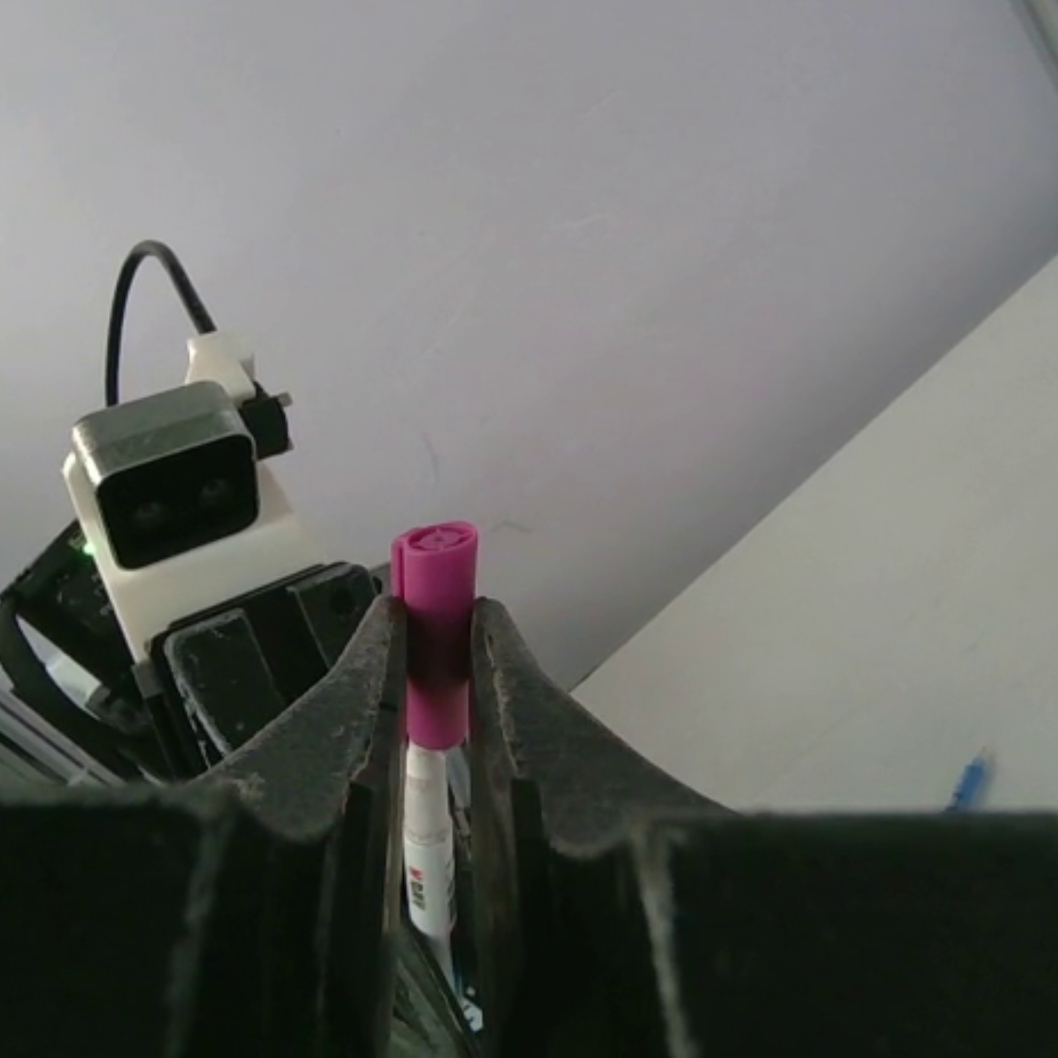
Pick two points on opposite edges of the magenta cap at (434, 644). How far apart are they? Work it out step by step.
Real span ≈ 3.8 cm
Endpoints: (434, 526), (434, 748)
Span in the image = 748 − 526 = 222 px
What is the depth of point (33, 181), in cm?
64.0
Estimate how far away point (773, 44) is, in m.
0.697
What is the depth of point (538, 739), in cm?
8.8
